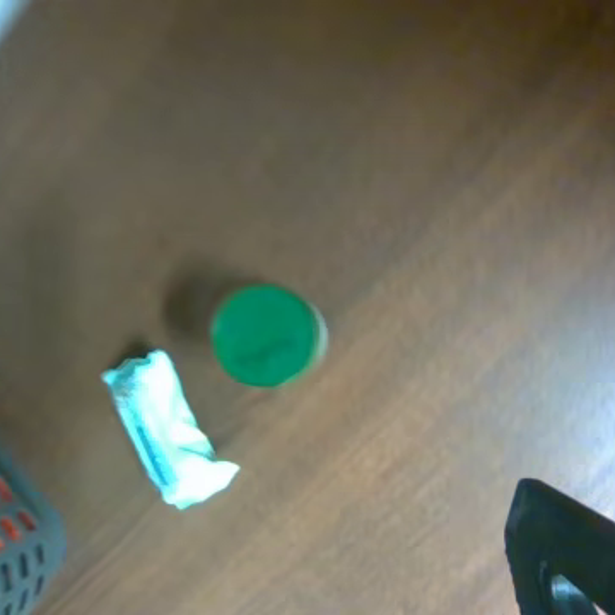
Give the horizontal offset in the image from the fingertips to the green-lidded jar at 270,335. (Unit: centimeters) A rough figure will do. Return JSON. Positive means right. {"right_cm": 3}
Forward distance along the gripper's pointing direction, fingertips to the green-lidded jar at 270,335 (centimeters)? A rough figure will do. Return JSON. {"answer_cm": 24}
